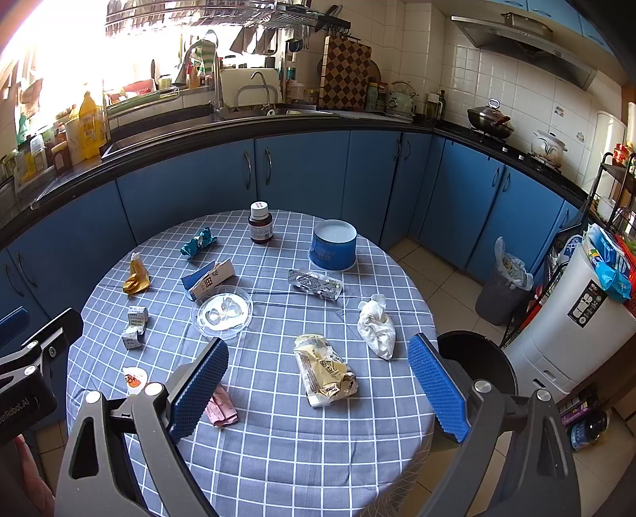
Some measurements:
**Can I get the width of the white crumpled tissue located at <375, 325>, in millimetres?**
roughly 46 millimetres

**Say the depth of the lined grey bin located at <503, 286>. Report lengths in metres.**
Around 0.944 metres.

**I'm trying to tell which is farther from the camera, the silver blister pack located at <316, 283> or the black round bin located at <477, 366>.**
I'd go with the black round bin.

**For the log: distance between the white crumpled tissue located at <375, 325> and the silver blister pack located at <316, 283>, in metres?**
Close to 0.100 metres.

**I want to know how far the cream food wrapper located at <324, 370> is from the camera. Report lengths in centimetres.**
24.5 centimetres or so.

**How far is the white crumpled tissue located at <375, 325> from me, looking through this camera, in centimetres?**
Close to 29.3 centimetres.

